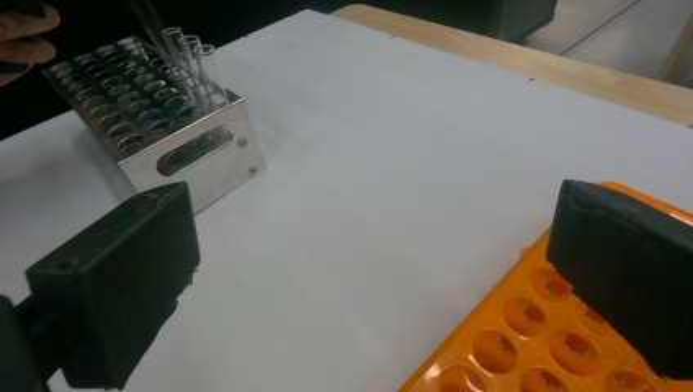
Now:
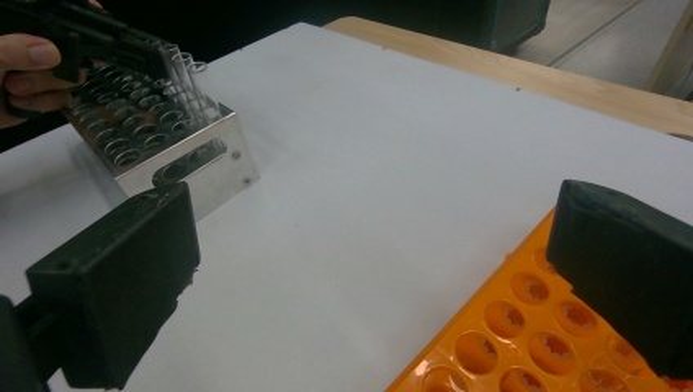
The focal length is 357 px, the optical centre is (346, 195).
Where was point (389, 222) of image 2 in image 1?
[399, 214]
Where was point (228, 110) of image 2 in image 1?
[234, 96]
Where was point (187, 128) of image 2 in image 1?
[192, 114]
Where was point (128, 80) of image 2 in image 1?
[132, 66]
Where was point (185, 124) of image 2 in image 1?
[191, 110]
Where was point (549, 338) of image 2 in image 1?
[569, 337]
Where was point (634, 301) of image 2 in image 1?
on the gripper
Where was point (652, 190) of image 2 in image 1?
[673, 184]
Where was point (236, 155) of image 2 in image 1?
[242, 143]
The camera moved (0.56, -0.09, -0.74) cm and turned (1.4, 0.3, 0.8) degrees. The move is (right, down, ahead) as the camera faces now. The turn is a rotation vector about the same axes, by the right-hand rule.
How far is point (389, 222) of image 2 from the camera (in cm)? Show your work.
Same point in image 1: (399, 214)
Lens distortion: small
Corrected for the turn = (399, 214) rotated by (-1.4, -0.3, -0.8) degrees = (397, 222)
Shift in x = 397 − 389 = 8 px, too small to triangulate
Depth ≈ 28.0 cm
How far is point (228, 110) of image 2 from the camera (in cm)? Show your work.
Same point in image 1: (234, 96)
Lens distortion: small
Corrected for the turn = (234, 96) rotated by (-1.4, -0.3, -0.8) degrees = (231, 107)
Shift in x = 231 − 228 = 3 px, too small to triangulate
Depth ≈ 29.1 cm
